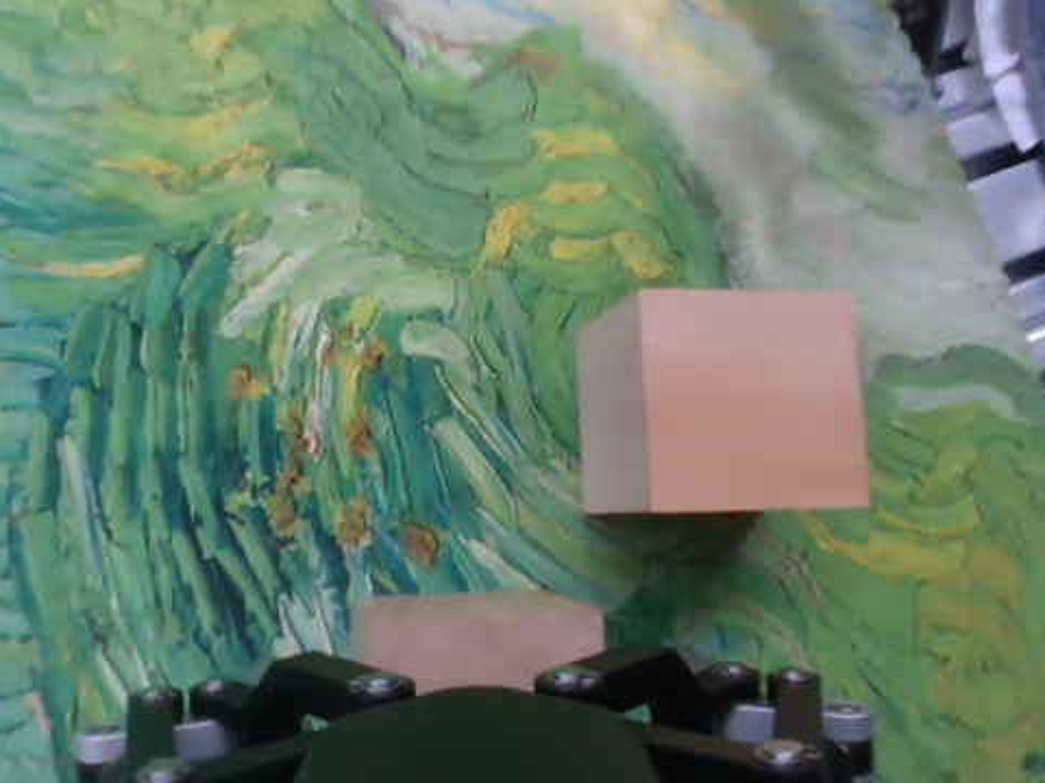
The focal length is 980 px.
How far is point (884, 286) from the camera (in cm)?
33.2
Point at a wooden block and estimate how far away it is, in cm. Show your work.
Position in the image: (719, 388)
Endpoints: (580, 403), (861, 398)
Apparent span = sqrt((861 - 580)^2 + (403 - 398)^2) = 281 px
Actual span: about 7.9 cm
Depth = focal length * actual span / apparent span = 980 * 7.9 / 281 = 27.6 cm
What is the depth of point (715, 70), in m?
0.329
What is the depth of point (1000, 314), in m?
0.328
